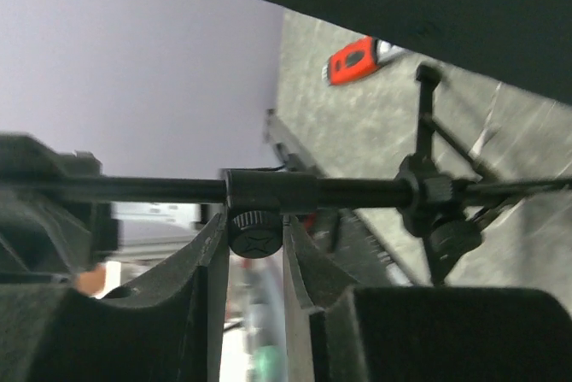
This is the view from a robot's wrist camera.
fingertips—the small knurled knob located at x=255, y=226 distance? From the end effector fingertips to the small knurled knob located at x=255, y=226 it is 1.5 cm.
